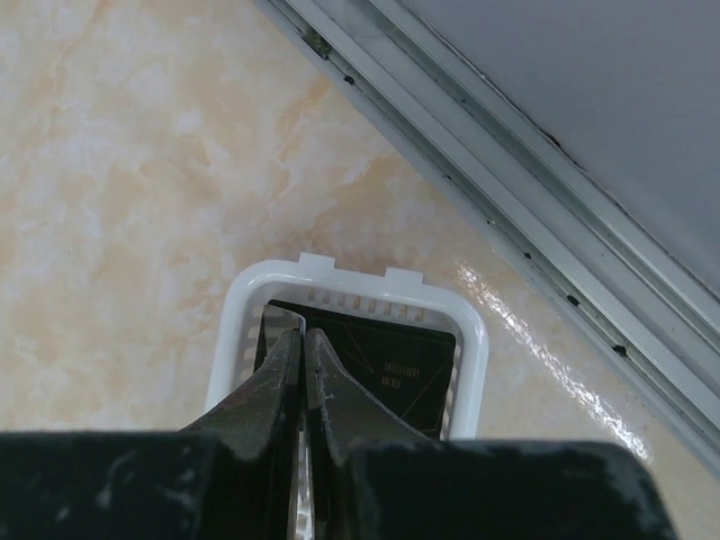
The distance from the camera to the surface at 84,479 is 0.030 meters.
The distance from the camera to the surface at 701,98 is 0.230 meters.
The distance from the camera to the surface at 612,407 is 0.218 meters.
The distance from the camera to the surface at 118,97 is 0.252 meters.
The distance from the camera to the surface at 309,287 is 0.203 meters.
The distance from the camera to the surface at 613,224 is 0.262 meters.
